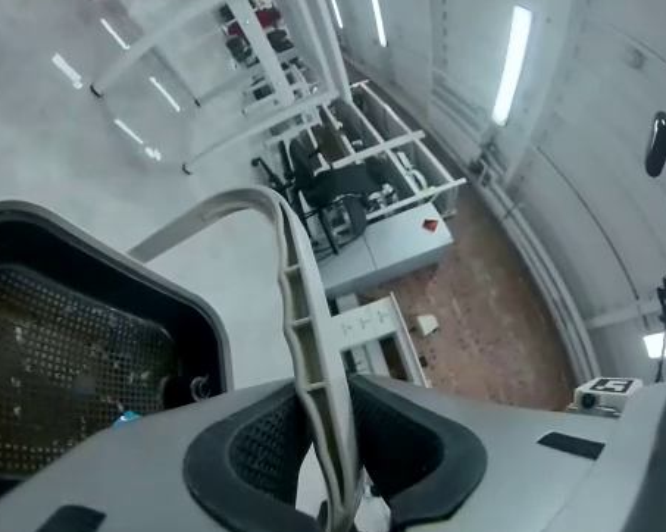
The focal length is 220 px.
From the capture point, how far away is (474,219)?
8.698ft

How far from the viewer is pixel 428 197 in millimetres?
2331

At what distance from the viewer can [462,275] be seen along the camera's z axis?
2469mm

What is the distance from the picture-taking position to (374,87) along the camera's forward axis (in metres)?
4.159

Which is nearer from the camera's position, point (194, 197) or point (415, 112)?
point (194, 197)

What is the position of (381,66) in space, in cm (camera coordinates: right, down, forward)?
(112.3, -441.3, 393.4)

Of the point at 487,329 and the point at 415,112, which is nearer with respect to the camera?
the point at 487,329

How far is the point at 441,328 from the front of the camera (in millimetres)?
2338

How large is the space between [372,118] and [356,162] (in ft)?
5.664

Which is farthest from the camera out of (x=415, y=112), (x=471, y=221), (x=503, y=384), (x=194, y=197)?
(x=415, y=112)

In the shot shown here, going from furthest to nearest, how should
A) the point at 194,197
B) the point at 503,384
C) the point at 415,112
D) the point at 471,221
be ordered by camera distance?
the point at 415,112, the point at 471,221, the point at 503,384, the point at 194,197

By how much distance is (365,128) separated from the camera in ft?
9.684

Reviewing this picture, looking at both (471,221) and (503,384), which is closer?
(503,384)

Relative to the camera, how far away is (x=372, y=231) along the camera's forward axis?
2311 mm

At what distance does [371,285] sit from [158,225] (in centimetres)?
229.6

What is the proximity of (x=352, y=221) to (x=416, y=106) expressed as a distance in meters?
3.138

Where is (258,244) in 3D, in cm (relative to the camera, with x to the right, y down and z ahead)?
(-46.8, -13.5, 134.0)

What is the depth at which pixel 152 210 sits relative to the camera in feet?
1.950

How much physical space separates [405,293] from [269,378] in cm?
204.1

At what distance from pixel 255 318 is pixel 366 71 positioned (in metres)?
5.948

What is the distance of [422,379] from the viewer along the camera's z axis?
171.3 centimetres

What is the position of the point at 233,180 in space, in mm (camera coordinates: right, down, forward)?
(-634, -556, 1292)

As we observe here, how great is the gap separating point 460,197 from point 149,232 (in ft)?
10.985
